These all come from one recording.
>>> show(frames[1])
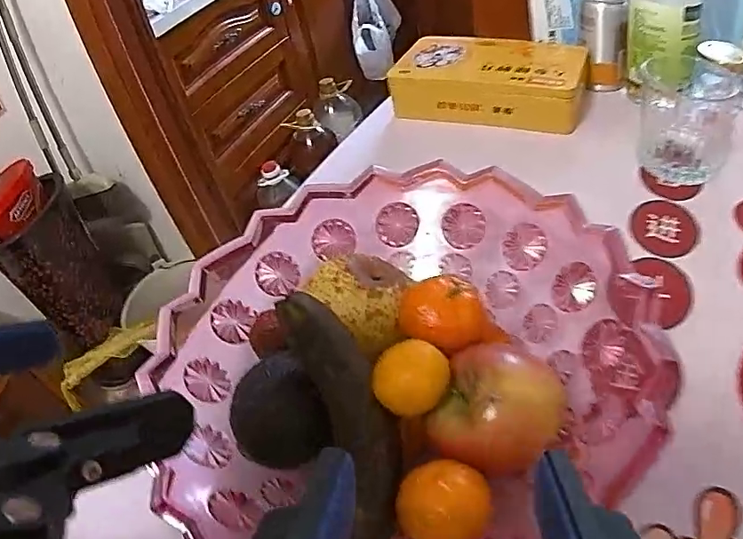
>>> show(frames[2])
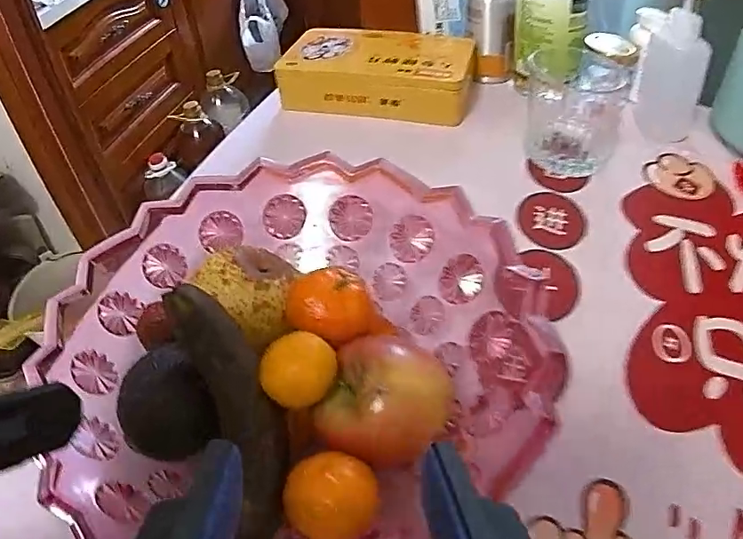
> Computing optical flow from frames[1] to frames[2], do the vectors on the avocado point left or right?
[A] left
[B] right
A
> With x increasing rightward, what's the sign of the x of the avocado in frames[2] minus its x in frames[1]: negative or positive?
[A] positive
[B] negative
B
